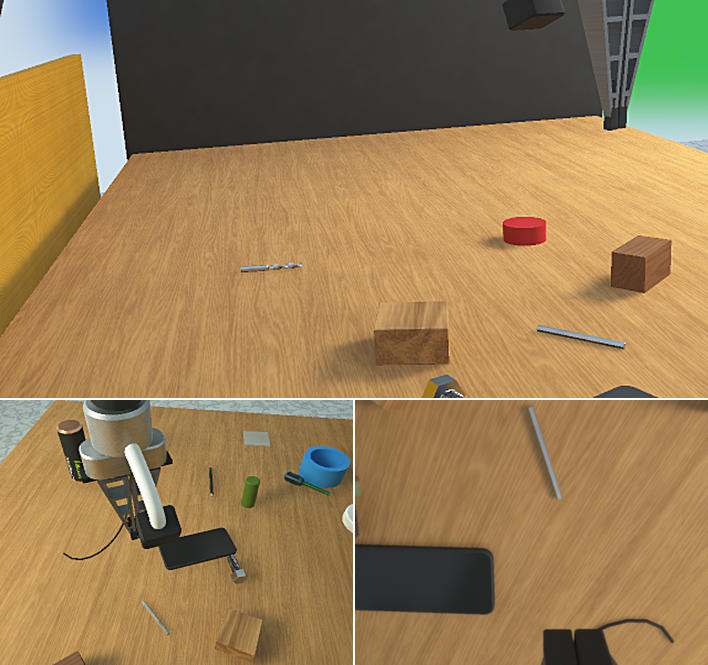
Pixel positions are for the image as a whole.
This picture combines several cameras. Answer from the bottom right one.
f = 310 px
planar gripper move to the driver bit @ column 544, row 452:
left 0.4 cm, up 3.2 cm
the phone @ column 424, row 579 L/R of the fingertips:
left
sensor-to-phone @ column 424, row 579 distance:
28.0 cm
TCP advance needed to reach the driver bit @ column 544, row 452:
16.8 cm
